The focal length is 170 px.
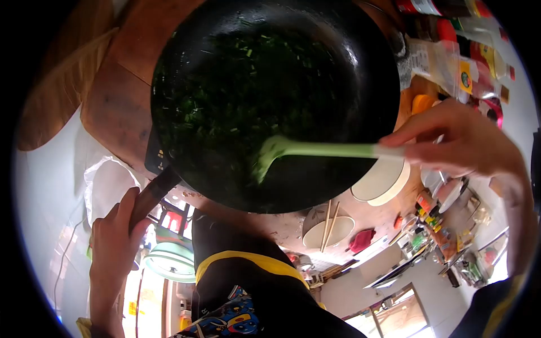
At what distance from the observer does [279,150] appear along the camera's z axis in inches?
8.25

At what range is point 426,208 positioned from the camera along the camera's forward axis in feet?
1.838

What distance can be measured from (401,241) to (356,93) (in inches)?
47.28

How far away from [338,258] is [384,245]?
347 millimetres

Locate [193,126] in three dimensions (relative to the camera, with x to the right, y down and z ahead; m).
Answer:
(-0.120, -0.063, 0.209)

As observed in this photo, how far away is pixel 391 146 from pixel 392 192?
20.03 inches

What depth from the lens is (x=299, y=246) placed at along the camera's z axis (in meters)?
0.608

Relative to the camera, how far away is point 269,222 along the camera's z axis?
491 mm

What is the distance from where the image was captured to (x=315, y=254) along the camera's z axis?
0.707 m

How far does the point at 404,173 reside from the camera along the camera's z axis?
479 millimetres

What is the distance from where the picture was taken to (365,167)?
0.222 metres

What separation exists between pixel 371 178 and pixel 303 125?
0.221 metres

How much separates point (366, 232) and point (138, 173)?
80.4 cm

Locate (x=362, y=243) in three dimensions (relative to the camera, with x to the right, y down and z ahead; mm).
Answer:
(356, 310, 651)

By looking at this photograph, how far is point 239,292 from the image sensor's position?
264 millimetres

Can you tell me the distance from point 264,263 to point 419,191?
699mm

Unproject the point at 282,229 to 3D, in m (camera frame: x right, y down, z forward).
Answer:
(0.005, 0.178, 0.527)

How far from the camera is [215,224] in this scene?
16.43 inches
